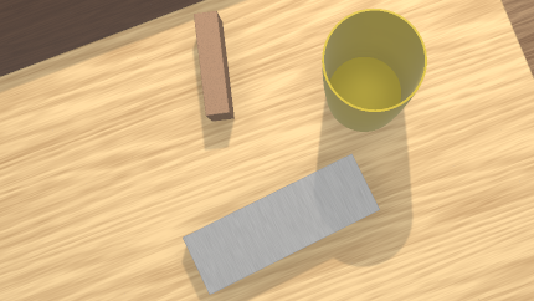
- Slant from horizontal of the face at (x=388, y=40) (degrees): 89°
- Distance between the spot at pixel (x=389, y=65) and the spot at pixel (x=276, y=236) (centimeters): 27.9 centimetres
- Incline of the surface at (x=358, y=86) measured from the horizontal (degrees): 0°
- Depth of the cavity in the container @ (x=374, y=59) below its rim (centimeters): 18.5 centimetres
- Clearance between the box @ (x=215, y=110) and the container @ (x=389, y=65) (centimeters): 12.7 centimetres
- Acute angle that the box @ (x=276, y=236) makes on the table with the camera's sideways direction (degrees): 26°
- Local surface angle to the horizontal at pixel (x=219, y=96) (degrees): 1°
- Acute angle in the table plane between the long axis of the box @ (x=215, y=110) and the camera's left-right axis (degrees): 83°
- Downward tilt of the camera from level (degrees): 82°
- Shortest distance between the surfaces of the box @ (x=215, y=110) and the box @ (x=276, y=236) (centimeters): 11.8 centimetres
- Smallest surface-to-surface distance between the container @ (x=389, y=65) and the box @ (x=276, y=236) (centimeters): 3.4 centimetres
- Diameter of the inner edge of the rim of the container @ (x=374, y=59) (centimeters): 11.0 centimetres
